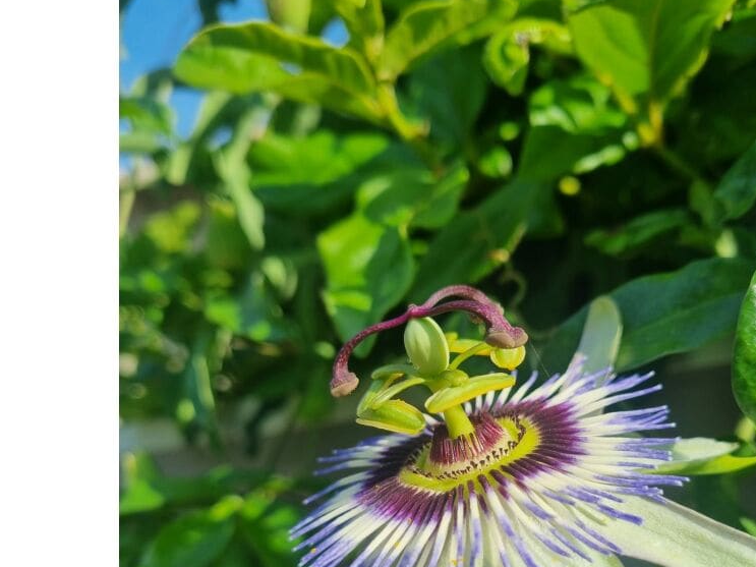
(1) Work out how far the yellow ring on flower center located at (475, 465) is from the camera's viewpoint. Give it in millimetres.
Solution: 213
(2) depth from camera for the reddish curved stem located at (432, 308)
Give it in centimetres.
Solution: 21.7
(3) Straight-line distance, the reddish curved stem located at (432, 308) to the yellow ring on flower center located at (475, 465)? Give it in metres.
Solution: 0.023
